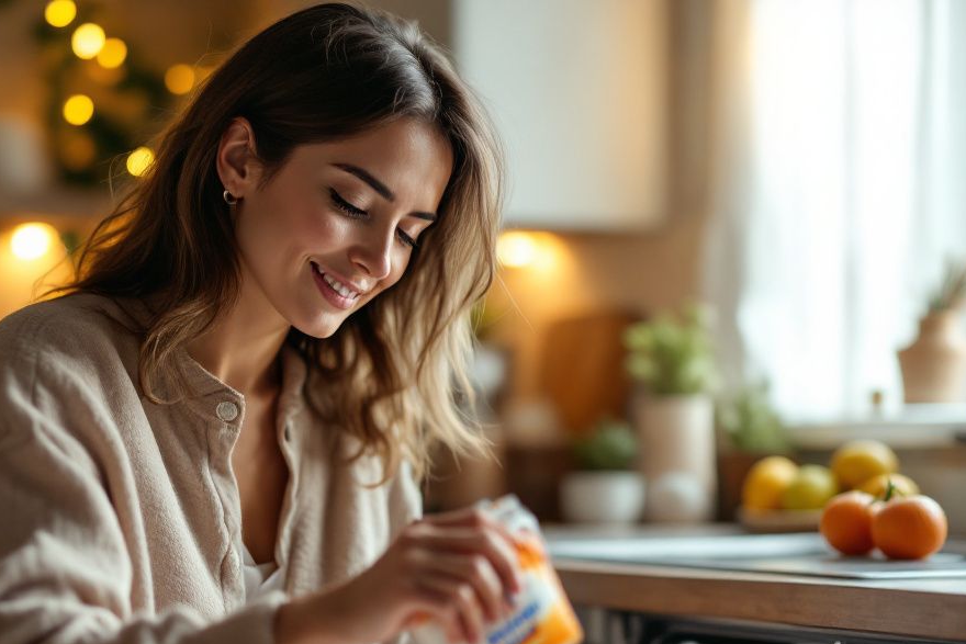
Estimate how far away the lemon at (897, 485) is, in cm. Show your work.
Edge pixels: (858, 489), (915, 482)
Real size ≈ 6.9 cm
Size in the image = √((915 − 858)² + (489 − 482)²) = 57 px
Focal length ≈ 1520 px
Distance from the camera = focal length × real size ÷ size in the image = 1520 × 6.9 ÷ 57 = 184.0 cm
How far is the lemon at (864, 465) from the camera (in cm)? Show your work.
Edge pixels: (831, 473), (892, 450)
Real size ≈ 9.8 cm
Size in the image = √((892 − 831)² + (473 − 450)²) = 65 px
Distance from the camera = focal length × real size ÷ size in the image = 1520 × 9.8 ÷ 65 = 229.2 cm
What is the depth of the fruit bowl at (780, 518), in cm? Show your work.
Edge pixels: (738, 520), (820, 520)
Real size ≈ 12.9 cm
Size in the image = 820 − 738 = 82 px
Distance from the camera = focal length × real size ÷ size in the image = 1520 × 12.9 ÷ 82 = 239.1 cm
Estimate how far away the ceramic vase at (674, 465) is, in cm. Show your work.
Edge pixels: (674, 395), (677, 523)
Real size ≈ 24.1 cm
Size in the image = √((677 − 674)² + (523 − 395)²) = 128 px
Distance from the camera = focal length × real size ÷ size in the image = 1520 × 24.1 ÷ 128 = 286.2 cm
